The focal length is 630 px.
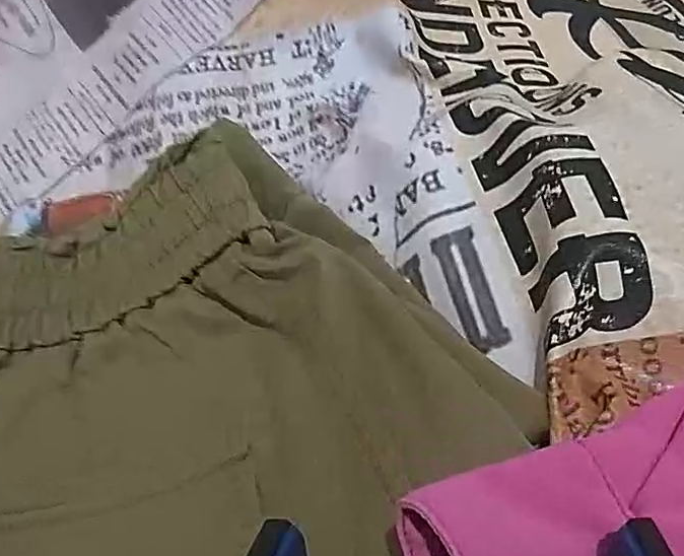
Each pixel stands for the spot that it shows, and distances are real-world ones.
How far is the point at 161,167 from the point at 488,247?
0.396ft

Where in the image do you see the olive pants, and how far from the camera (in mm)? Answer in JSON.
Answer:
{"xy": [52, 453], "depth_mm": 182}

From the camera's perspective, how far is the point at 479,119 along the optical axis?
216mm

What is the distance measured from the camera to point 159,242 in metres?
0.22

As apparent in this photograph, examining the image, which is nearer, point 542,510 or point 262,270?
point 542,510

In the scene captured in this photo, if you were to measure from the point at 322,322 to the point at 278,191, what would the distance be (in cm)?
5.6

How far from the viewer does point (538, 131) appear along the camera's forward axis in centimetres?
19.1

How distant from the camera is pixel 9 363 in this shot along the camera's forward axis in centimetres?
19.8

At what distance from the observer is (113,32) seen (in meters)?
0.29

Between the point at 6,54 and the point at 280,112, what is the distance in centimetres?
15.9

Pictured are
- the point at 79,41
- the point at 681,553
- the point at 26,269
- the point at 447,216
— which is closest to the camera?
the point at 681,553

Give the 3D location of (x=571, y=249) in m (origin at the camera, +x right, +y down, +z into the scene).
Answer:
(0.061, -0.009, 0.158)

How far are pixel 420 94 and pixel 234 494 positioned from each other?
17.8cm

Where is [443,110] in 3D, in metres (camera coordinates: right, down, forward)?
(0.037, -0.065, 0.232)

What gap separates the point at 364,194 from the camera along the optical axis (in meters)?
0.23

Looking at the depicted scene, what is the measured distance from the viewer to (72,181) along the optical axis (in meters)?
0.27

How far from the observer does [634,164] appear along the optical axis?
0.18 metres

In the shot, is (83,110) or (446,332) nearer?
(446,332)
